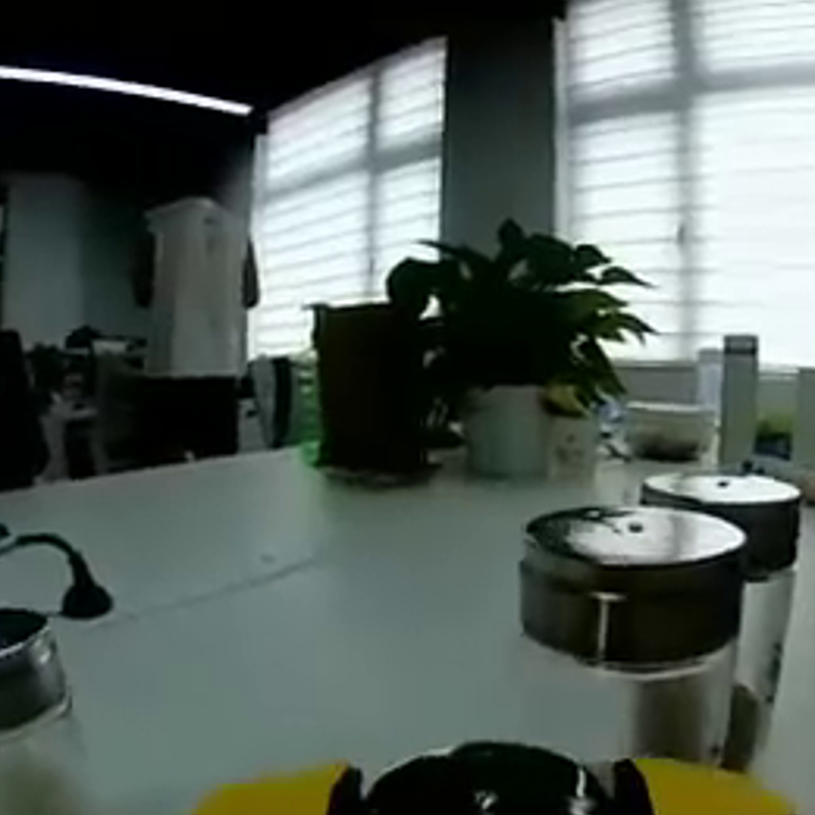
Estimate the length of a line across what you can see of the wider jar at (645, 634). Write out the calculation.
True size ≈ 4.8 cm
Opposite edges: (526, 632), (736, 637)
Apparent size = sqrt((736 - 526)^2 + (637 - 632)^2) = 210 px
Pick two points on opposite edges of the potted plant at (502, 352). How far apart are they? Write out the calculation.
True size ≈ 30.8 cm
Opposite edges: (428, 383), (625, 301)
Apparent size = sqrt((625 - 428)^2 + (383 - 301)^2) = 213 px
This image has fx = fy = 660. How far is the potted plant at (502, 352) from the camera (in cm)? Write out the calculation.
Distance = focal length * true size / apparent size = 660 * 30.8 / 213 = 95.4 cm
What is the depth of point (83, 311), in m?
4.212
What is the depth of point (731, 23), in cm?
208.8
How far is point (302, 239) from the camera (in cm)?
378.1
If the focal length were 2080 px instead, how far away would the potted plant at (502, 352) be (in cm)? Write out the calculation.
Distance = focal length * true size / apparent size = 2080 * 30.8 / 213 = 300.8 cm
